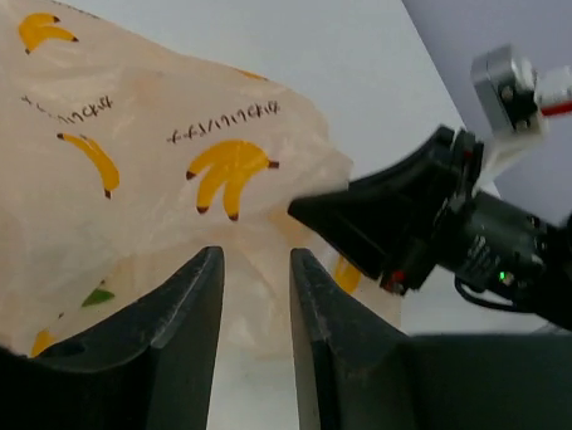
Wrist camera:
Q: How far is the surface at x=371, y=164 from where the picture was taken? Use millimeters.
A: Approximately 663 millimeters
Q: Find the depth of the surface at x=489, y=140. Use millimeters.
A: Approximately 274 millimeters
Q: Determine whether the surface at x=348, y=97 is positioned at a distance of less than 500 millimeters from the camera. Answer yes or no.
A: No
Q: What's the depth to the surface at x=503, y=99? Use millimeters.
A: Approximately 245 millimeters
Q: Check: the surface at x=438, y=122 nearer than 2000 millimeters to camera? Answer yes or no.
A: Yes
